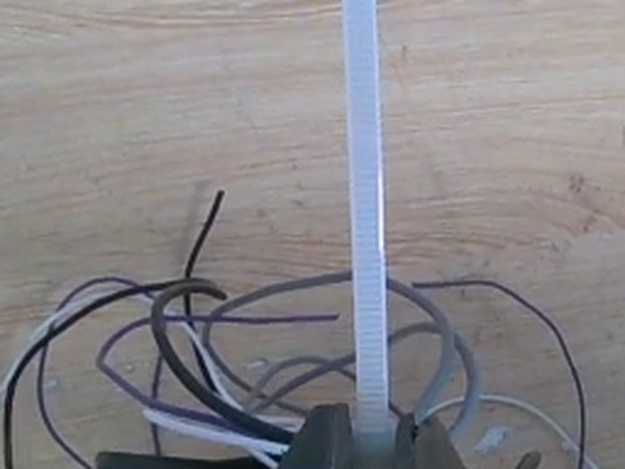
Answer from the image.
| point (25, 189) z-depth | 0.39 meters |
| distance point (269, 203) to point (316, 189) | 0.02 meters |
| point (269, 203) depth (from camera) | 0.41 meters |
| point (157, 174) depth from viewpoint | 0.41 meters |
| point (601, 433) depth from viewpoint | 0.41 meters |
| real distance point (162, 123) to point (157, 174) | 0.02 meters |
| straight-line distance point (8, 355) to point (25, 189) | 0.07 meters |
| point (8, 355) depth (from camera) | 0.37 meters |
